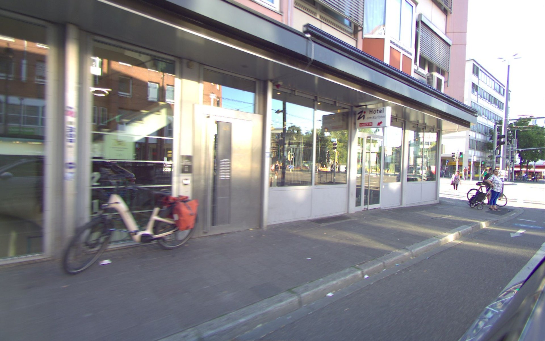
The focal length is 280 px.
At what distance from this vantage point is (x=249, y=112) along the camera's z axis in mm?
5581

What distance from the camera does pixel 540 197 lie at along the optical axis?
1633cm

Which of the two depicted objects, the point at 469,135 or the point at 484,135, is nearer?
the point at 469,135

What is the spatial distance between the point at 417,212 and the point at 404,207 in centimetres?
83

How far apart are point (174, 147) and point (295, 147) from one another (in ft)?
16.5

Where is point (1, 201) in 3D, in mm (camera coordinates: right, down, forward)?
(-5192, 631, 5473)

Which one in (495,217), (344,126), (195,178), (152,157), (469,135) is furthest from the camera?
(469,135)

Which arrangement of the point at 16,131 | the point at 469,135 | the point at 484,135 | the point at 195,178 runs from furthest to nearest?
the point at 484,135, the point at 469,135, the point at 195,178, the point at 16,131

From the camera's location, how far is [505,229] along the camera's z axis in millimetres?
7466

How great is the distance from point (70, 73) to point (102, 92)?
603 cm

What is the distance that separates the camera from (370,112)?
7597 mm

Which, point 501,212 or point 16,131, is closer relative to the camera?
point 16,131

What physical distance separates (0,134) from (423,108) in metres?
9.65

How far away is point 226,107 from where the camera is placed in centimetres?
562

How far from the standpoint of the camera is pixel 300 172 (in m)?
8.98

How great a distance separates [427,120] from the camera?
10913 mm

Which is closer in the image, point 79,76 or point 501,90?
point 79,76

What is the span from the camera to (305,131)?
15.6 meters

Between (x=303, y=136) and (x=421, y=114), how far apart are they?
10.9 metres

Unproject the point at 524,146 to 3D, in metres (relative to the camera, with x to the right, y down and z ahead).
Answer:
(49.50, -3.84, 54.59)

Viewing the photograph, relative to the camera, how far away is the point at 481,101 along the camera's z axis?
49836 millimetres

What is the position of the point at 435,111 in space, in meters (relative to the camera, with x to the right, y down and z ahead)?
(5.50, -1.75, 9.28)

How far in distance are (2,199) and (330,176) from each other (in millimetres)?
7487
